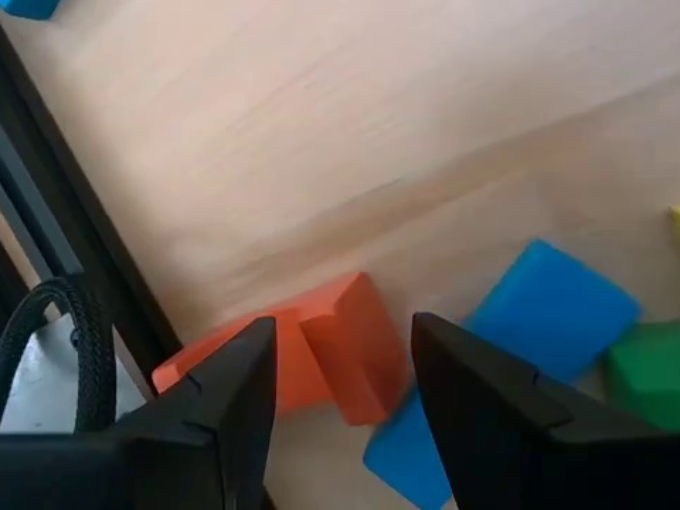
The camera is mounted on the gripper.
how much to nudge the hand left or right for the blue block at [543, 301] 4.1 cm to the right
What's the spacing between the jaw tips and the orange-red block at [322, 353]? 0.7 cm
